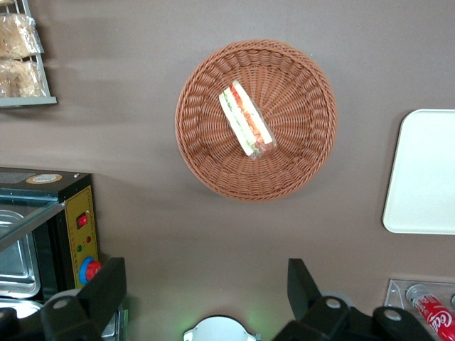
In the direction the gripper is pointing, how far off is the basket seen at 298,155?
The basket seen at 298,155 lies ahead of the gripper tips, along the gripper axis, by 40 centimetres.
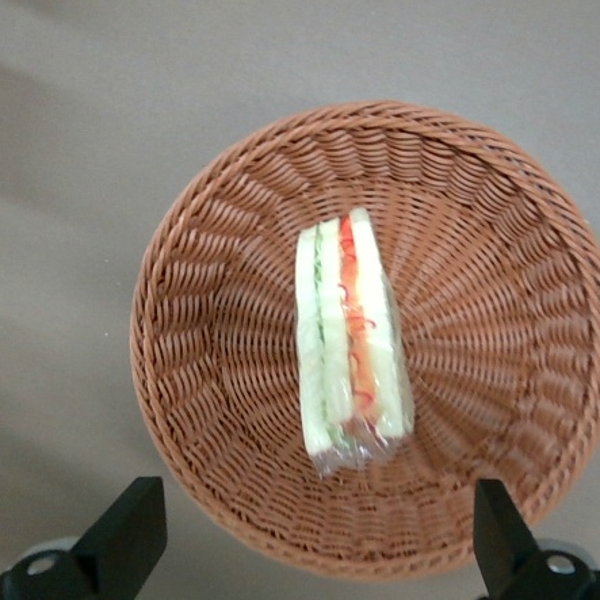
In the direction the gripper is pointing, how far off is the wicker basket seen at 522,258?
The wicker basket seen at 522,258 lies ahead of the gripper tips, along the gripper axis, by 19 centimetres.
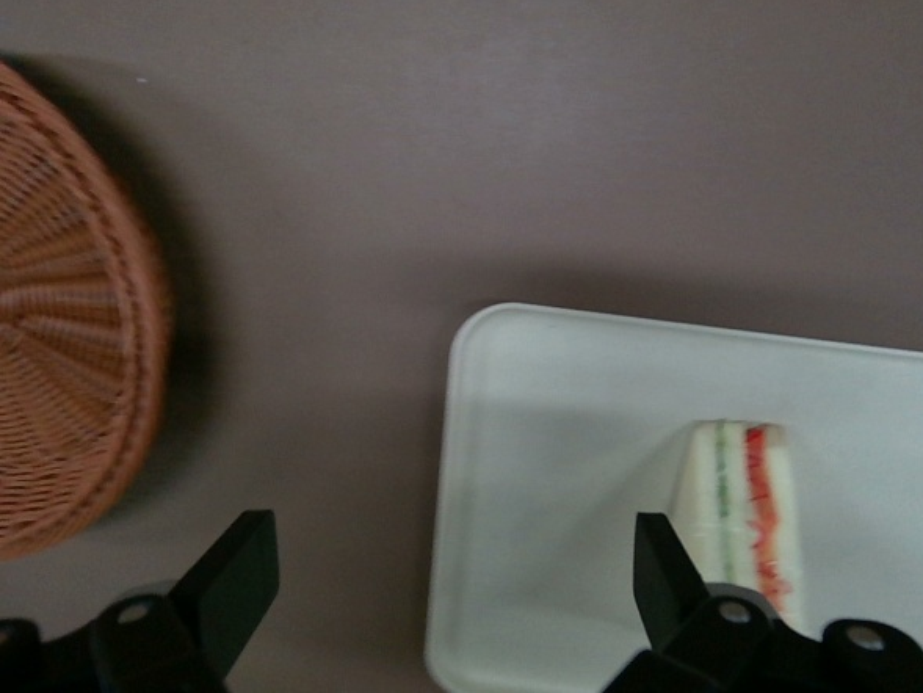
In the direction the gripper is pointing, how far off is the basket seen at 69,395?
The basket seen at 69,395 lies ahead of the gripper tips, along the gripper axis, by 20 centimetres.
